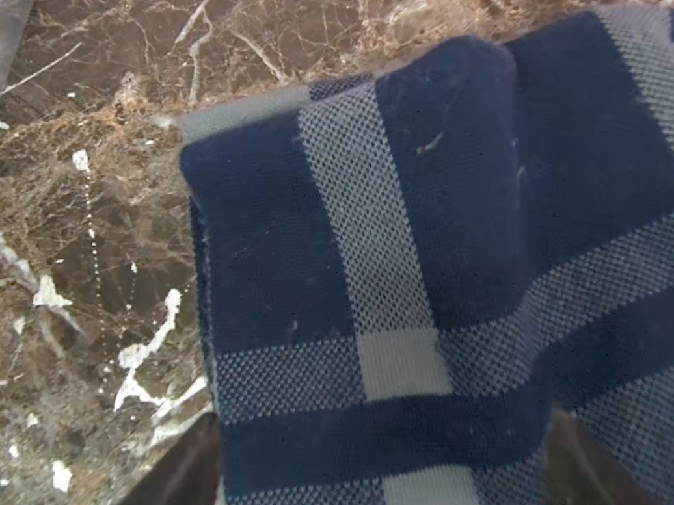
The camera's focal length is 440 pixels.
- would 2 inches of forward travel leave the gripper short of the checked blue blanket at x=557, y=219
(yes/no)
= yes
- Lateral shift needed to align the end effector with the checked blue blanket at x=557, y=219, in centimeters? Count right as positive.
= +6.4
